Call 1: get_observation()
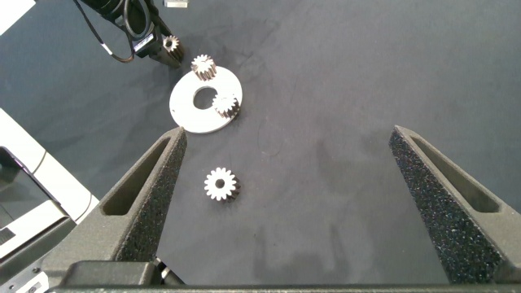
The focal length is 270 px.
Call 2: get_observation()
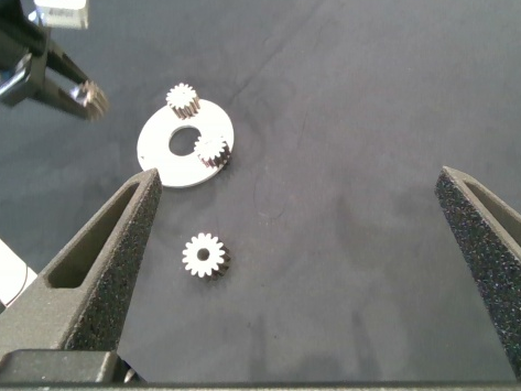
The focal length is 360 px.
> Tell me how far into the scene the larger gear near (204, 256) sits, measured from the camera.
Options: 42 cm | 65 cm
42 cm
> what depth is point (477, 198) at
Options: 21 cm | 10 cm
10 cm
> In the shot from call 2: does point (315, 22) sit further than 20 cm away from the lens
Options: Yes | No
Yes
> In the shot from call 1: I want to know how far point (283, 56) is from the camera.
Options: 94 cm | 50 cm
50 cm
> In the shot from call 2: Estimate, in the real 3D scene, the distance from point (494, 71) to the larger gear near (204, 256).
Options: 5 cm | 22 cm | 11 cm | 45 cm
45 cm
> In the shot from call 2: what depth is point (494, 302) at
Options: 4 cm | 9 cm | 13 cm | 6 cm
9 cm
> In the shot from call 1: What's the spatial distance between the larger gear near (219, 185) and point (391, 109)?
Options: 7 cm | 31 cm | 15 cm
31 cm
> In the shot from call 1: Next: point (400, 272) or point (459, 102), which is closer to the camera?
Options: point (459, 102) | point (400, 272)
point (400, 272)
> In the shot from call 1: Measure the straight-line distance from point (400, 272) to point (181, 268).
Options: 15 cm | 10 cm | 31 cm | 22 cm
31 cm
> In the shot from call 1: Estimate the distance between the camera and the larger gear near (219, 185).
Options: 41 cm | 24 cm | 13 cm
41 cm
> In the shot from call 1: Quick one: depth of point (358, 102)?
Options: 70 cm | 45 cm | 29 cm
45 cm
